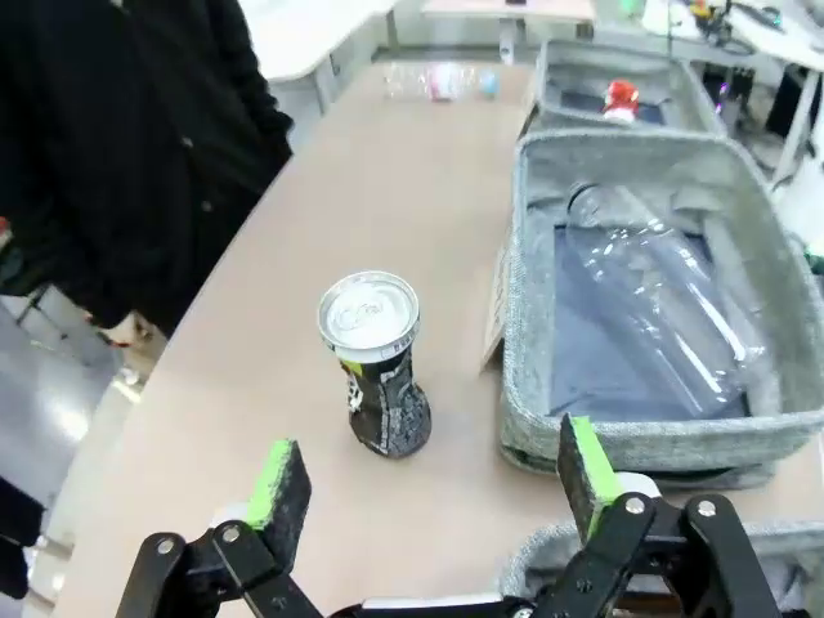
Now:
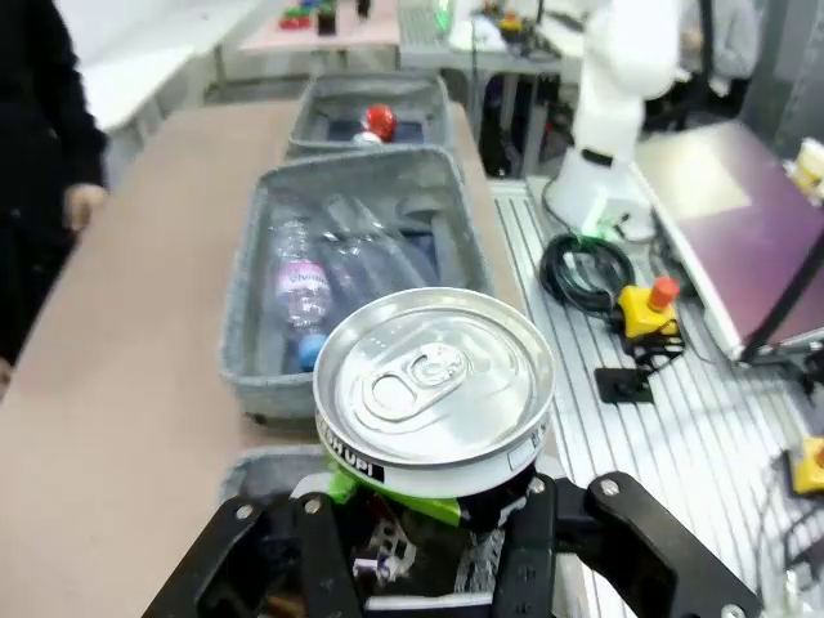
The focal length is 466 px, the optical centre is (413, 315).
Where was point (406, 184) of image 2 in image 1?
[680, 175]
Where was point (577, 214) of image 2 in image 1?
[808, 232]
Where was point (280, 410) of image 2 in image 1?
hidden
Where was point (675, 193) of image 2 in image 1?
out of view
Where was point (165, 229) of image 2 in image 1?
[378, 192]
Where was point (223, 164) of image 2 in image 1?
[440, 124]
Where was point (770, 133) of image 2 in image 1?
out of view
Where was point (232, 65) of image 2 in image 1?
[402, 28]
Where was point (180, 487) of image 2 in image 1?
[407, 532]
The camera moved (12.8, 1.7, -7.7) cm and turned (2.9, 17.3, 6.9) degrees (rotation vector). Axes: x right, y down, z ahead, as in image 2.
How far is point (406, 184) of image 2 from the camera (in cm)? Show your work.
Same point in image 1: (680, 175)
Lens distortion: too large to triangulate
Depth by eye ≈ 53.8 cm
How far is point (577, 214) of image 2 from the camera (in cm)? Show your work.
Same point in image 1: (808, 232)
Lens distortion: too large to triangulate
Depth by eye ≈ 77.6 cm
